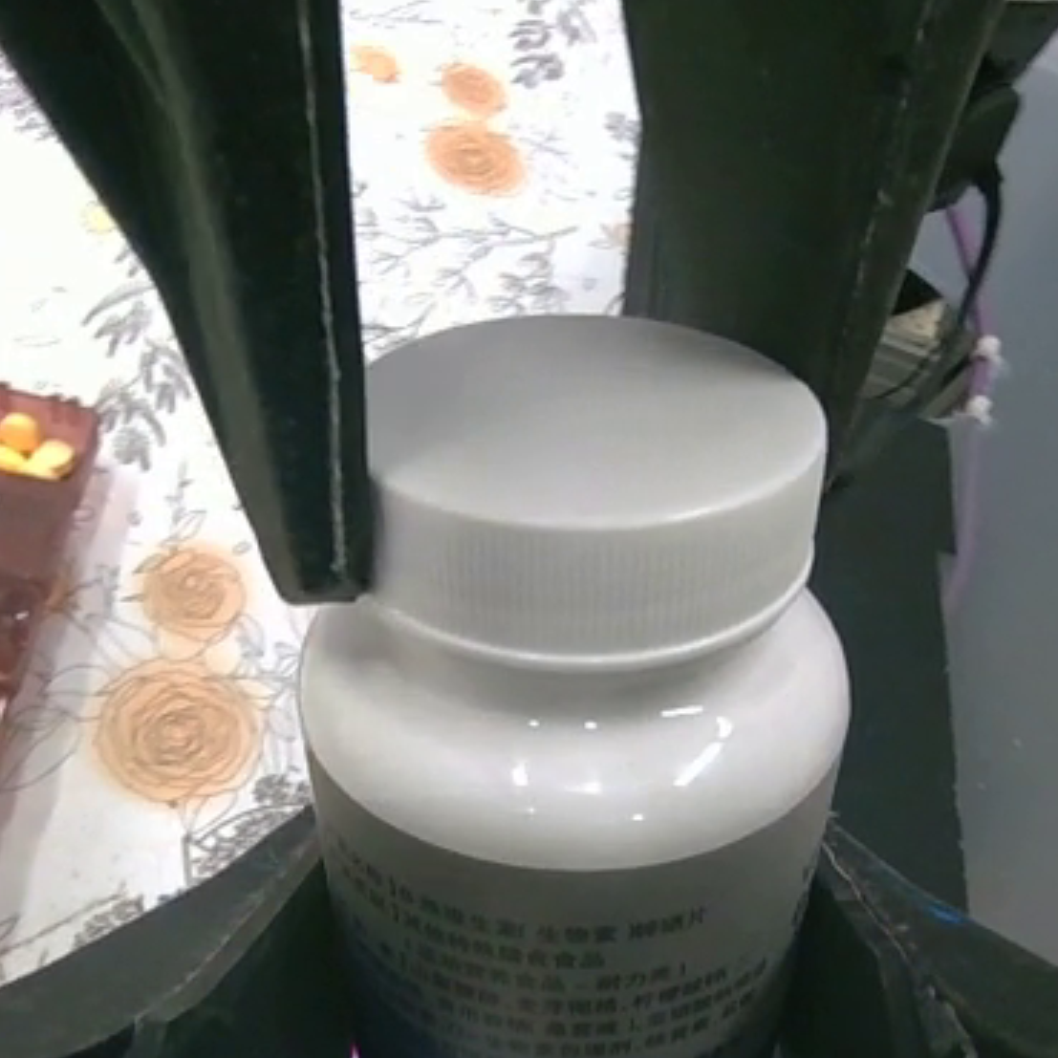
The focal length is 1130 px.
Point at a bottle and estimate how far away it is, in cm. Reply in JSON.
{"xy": [580, 706], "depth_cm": 8.4}
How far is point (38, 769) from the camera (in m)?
0.274
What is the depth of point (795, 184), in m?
0.091
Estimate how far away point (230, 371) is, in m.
0.077
